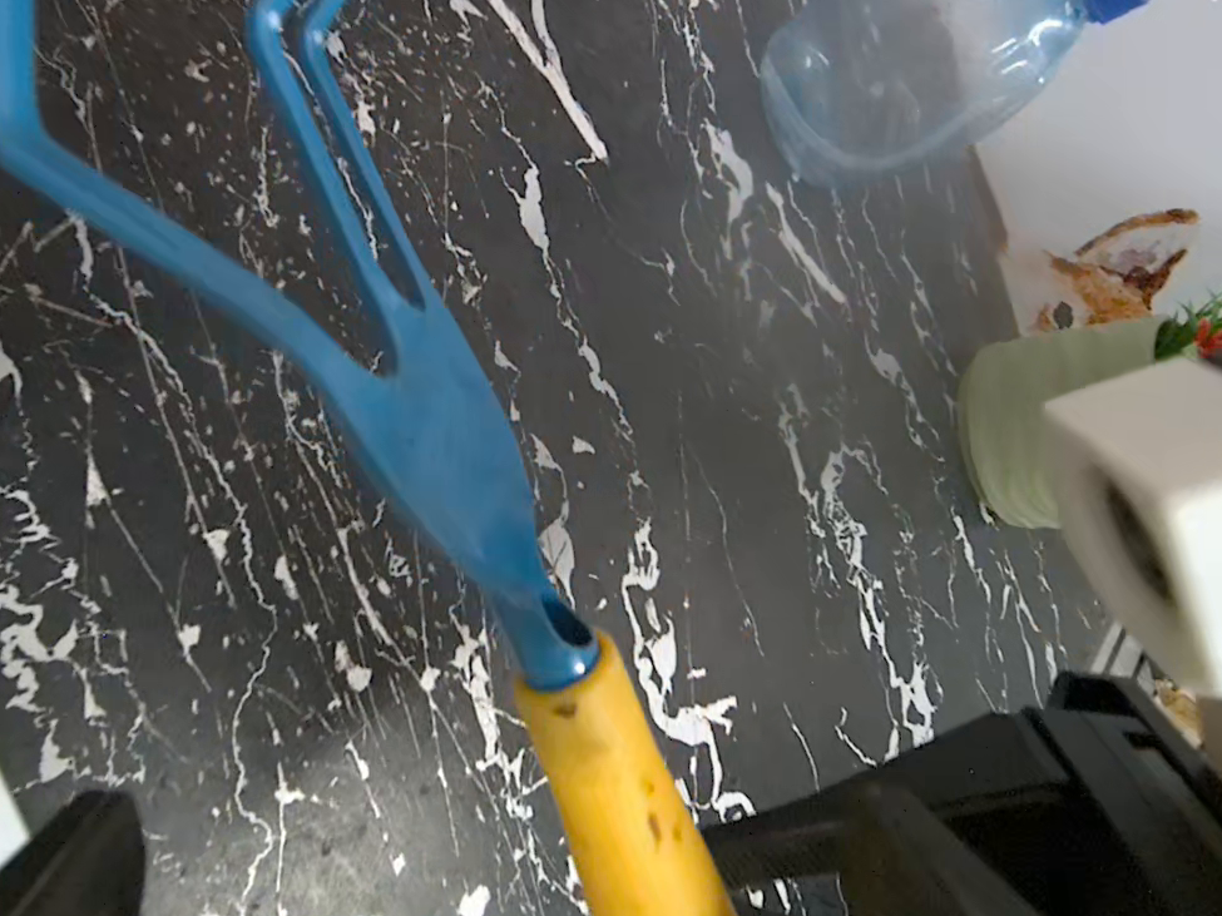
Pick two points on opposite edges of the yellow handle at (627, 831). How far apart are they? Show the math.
True span ≈ 2.0 cm
Opposite edges: (573, 854), (684, 808)
Span in the image = √((684 − 573)² + (854 − 808)²) = 120 px
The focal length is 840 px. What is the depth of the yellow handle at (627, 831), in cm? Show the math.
Distance = focal length × true span / span in the image = 840 × 2.0 / 120 = 14.0 cm
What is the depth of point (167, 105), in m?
0.217
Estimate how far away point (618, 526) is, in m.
0.293
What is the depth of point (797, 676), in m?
0.343
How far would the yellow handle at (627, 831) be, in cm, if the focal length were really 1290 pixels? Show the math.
Distance = focal length × true span / span in the image = 1290 × 2.0 / 120 = 21.5 cm
